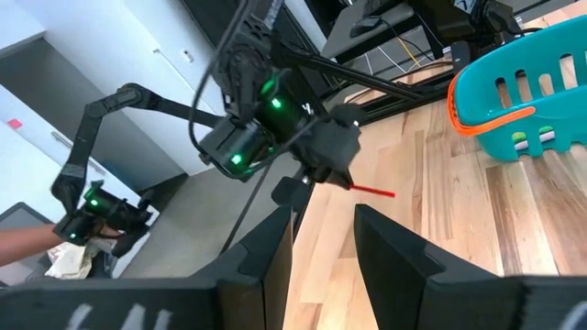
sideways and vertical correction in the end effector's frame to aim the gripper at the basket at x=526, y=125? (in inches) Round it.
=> Move 10 inches right and 1 inch down.
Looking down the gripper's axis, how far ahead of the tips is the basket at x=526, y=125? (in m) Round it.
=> I'd say 0.25 metres.
